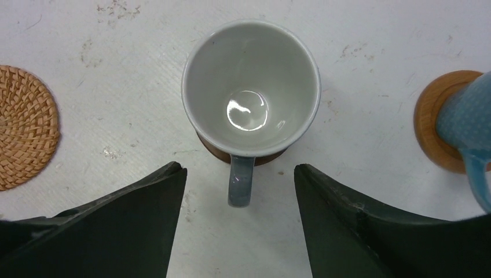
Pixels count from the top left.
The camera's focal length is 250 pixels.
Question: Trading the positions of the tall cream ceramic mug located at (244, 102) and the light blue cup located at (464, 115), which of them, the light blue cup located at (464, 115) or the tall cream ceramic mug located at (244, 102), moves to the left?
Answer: the light blue cup

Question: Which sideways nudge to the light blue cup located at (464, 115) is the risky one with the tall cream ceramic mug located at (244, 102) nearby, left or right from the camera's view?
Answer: left

